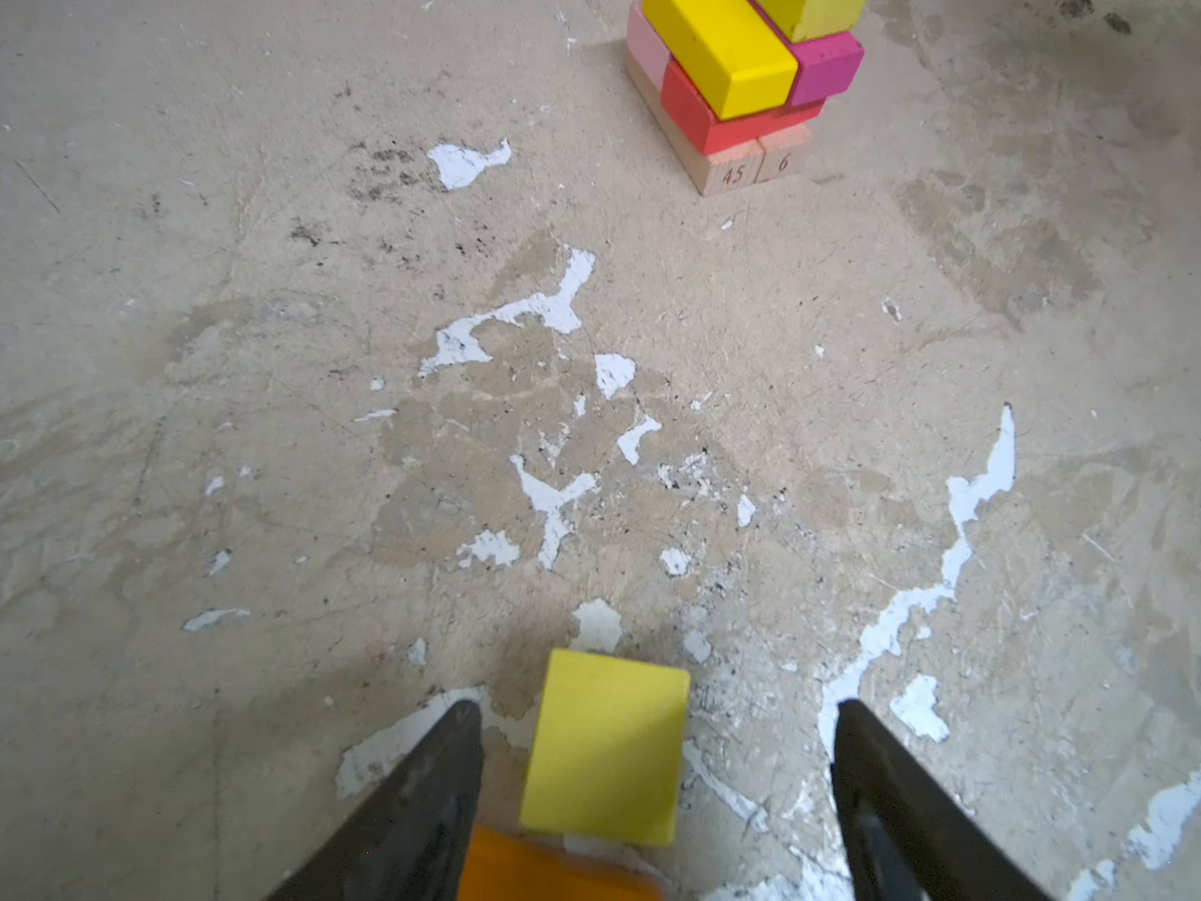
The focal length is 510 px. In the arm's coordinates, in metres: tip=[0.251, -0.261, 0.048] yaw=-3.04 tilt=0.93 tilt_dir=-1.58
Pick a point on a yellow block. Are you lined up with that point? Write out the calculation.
Yellow block: pixel (605, 748)
Spot straight below the gripper: (648, 734)
Gap right in the picture ≈ -0.009 m
Gap up in the picture ≈ -0.002 m
Picture right, in the arm's axes = (cos(yaw), sin(yaw)) = (cos(-3.04), sin(-3.04)) = (-0.995, -0.101)
Picture up, in the arm's axes = (-sin(yaw), cos(yaw)) = (0.101, -0.995)
Move = gap right × picture right + gap up × picture up = -0.009 × (-0.995, -0.101) + (-0.002) × (0.101, -0.995) = (0.009, 0.003) m
New position = tip + move = (0.251, -0.261) + (0.009, 0.003) = (0.260, -0.258) m
Length of the move = √(0.009² + 0.003²) = 0.009 m
Lined up (within 0.02 m)? 0.009 < 0.02, so yes
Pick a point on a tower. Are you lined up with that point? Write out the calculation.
Tower: pixel (737, 79)
Spot straight below the gripper: (648, 734)
Gap right in the picture ≈ 0.026 m
Gap up in the picture ≈ 0.175 m
Picture right, in the arm's axes = (cos(yaw), sin(yaw)) = (cos(-3.04), sin(-3.04)) = (-0.995, -0.101)
Picture up, in the arm's axes = (-sin(yaw), cos(yaw)) = (0.101, -0.995)
Move = gap right × picture right + gap up × picture up = 0.026 × (-0.995, -0.101) + 0.175 × (0.101, -0.995) = (-0.008, -0.177) m
New position = tip + move = (0.251, -0.261) + (-0.008, -0.177) = (0.243, -0.438) m
Length of the move = √((-0.008)² + (-0.177)²) = 0.177 m
Lined up (within 0.02 m)? 0.177 ≥ 0.02, so no
